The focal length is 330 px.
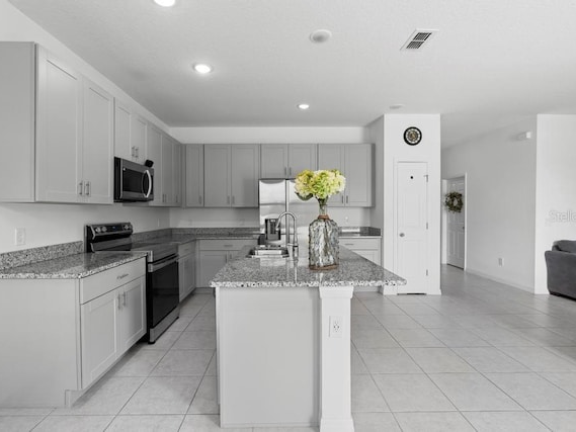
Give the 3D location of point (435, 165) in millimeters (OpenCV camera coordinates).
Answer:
(2200, -753, 4939)

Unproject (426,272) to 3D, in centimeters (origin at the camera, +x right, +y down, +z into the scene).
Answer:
(208, 85, 497)

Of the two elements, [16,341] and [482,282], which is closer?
[16,341]

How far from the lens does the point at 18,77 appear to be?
6.88 ft

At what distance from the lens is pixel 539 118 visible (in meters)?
4.92

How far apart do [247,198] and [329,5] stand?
335 centimetres

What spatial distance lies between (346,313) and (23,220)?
7.68ft

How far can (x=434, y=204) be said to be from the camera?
16.2 feet

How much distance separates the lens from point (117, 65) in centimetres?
315

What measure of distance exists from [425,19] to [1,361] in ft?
12.0

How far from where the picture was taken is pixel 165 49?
2.81 metres

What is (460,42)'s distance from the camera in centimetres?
274

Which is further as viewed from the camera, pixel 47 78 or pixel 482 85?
pixel 482 85

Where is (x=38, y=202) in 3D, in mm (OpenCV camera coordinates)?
(-1803, -95, 2381)

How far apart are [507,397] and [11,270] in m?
3.40

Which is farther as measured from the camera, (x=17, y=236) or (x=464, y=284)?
(x=464, y=284)

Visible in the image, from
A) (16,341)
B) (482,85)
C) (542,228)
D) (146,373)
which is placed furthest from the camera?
(542,228)

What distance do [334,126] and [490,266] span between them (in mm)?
3765

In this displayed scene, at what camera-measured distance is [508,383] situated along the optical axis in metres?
2.42

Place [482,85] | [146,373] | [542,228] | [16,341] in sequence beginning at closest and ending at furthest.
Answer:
[16,341]
[146,373]
[482,85]
[542,228]

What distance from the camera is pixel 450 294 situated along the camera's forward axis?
495cm

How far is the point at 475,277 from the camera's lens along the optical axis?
20.2 feet

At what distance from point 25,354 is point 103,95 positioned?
2.10m
